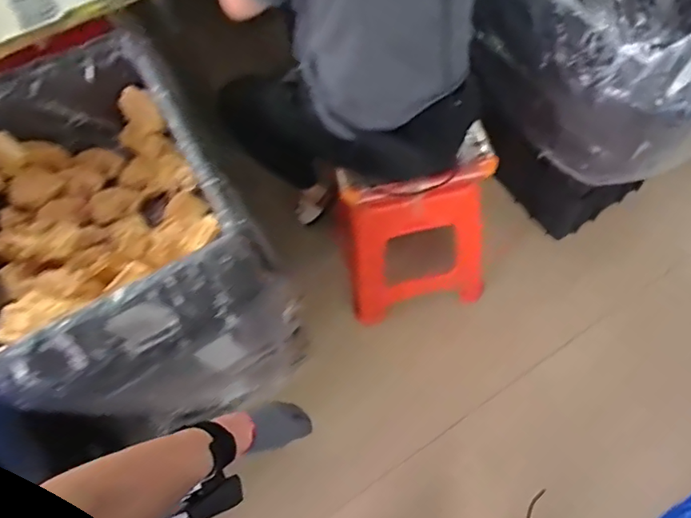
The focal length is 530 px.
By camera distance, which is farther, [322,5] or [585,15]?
[585,15]

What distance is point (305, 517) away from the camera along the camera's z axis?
1.35 meters

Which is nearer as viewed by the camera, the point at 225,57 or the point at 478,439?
the point at 225,57

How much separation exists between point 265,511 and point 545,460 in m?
0.71

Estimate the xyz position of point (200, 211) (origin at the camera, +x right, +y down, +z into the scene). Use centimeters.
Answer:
(-25.5, -8.5, 99.9)

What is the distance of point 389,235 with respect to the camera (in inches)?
42.74

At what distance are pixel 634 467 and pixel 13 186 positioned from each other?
1.47m

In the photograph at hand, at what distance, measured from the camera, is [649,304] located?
4.351 ft

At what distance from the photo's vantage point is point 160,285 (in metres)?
0.79

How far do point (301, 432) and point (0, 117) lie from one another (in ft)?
2.57

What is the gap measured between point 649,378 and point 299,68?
1123mm

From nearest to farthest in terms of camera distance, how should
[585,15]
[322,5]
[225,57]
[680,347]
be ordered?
[322,5] < [585,15] < [225,57] < [680,347]

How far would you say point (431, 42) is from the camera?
2.597 ft

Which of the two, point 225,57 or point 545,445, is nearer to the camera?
point 225,57

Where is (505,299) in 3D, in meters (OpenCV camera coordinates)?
(0.428, 0.108, 1.366)

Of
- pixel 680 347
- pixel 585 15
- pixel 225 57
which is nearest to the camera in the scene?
pixel 585 15

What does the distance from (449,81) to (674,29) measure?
2.230 feet

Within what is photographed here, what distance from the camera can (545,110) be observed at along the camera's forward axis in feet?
3.83

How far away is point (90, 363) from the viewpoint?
79.0cm

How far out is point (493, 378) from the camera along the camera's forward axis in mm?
1357

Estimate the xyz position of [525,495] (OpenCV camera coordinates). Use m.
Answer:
(0.445, 0.580, 1.254)

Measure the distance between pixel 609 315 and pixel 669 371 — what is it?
20.2 cm

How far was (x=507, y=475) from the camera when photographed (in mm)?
1275
